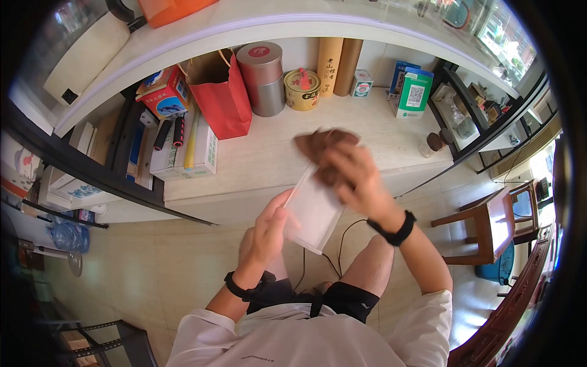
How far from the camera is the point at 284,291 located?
0.51 metres

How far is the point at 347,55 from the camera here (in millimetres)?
372

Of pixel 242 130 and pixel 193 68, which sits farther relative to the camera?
pixel 242 130

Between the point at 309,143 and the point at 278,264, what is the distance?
0.44 meters

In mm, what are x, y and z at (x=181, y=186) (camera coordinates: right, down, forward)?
(-265, 12, 451)

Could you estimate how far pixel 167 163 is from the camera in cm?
39.0

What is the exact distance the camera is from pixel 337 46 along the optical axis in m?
0.35

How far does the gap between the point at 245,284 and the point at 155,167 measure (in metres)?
0.34

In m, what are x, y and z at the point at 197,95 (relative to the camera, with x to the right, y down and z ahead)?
(-0.166, -0.170, 0.316)

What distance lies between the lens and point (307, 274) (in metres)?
0.78

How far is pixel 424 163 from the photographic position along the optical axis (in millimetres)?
445

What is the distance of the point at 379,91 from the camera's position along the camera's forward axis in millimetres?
512

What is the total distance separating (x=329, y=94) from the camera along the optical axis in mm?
512

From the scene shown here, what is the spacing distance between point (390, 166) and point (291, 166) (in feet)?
0.86

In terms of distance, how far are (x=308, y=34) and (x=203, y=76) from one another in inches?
14.95

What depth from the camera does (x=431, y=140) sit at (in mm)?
389

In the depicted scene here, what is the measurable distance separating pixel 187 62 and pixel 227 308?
1.713 feet

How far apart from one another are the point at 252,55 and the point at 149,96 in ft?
0.88

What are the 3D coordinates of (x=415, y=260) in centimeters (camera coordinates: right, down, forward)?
(23.8, 13.9, 24.6)
